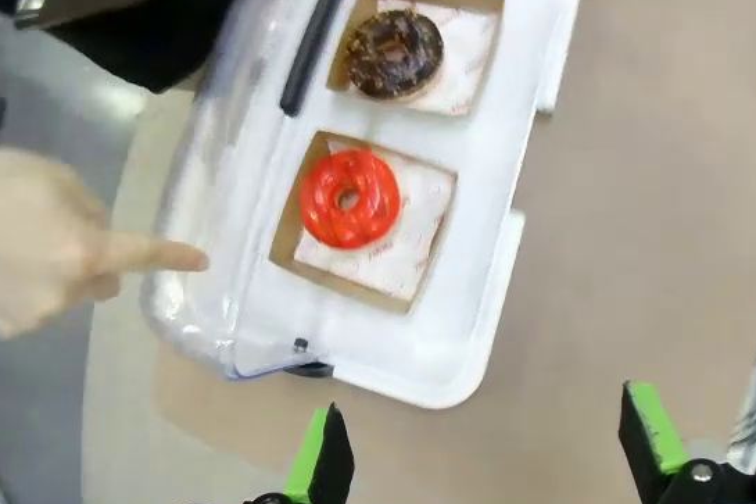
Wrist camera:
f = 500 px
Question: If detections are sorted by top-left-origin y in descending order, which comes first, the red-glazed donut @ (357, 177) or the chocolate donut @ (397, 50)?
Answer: the red-glazed donut

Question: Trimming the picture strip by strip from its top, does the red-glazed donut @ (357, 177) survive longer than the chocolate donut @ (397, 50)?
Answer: yes

